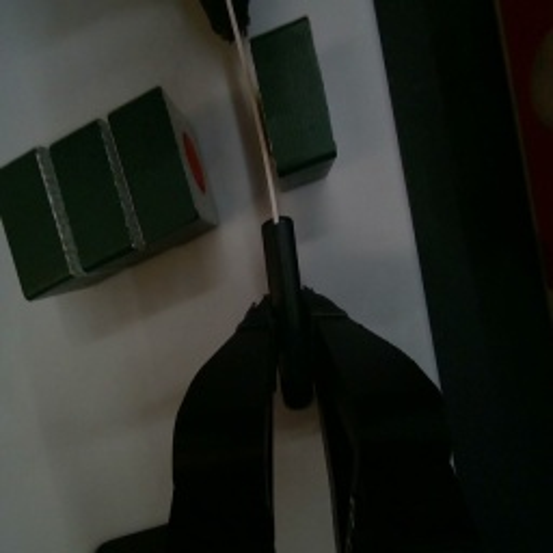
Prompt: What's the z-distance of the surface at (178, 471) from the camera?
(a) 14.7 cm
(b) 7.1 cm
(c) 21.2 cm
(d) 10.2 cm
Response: (b)

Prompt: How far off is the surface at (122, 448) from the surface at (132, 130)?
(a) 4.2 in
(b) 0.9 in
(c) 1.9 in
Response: (a)

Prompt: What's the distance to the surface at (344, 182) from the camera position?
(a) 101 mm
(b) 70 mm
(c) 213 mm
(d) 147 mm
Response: (d)

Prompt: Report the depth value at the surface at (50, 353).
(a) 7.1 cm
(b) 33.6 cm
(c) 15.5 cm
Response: (c)

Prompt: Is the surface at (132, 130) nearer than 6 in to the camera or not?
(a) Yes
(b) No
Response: (a)

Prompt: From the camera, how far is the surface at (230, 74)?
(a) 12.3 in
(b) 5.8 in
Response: (b)

